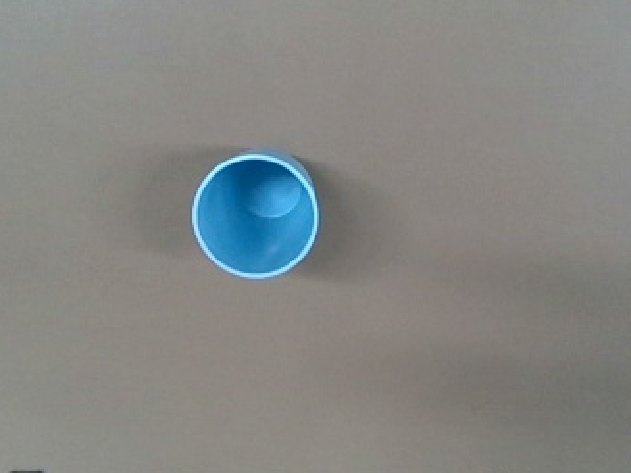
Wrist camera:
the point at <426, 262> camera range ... 572 millimetres.
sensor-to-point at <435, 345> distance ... 589 millimetres.
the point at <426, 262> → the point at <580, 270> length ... 118 millimetres.
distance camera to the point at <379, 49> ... 533 millimetres.
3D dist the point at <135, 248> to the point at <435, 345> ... 246 millimetres.
